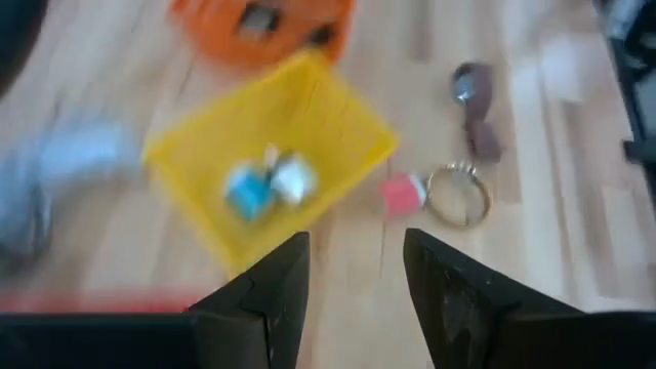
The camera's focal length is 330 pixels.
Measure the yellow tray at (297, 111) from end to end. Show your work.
True size ≈ 15.3 cm
Endpoints: (186, 215), (352, 92)
Size in pixels = √((352 - 186)² + (215 - 92)²) = 207 px
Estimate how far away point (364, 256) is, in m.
0.273
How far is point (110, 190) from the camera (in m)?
0.267
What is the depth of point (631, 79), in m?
0.391
